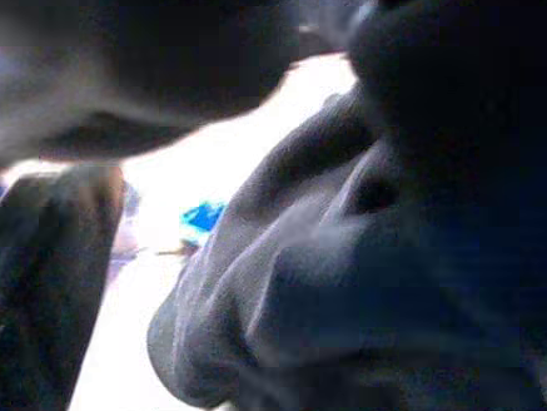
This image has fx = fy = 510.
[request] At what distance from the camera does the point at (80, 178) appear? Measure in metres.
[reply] 0.075 m
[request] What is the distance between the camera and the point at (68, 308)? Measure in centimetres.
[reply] 6.8 cm
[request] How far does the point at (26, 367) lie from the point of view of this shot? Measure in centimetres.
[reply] 6.0 cm
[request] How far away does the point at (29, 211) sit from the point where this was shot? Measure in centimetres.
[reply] 6.5 cm
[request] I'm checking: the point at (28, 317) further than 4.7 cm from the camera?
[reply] yes
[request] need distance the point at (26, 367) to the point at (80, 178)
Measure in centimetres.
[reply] 2.8 cm
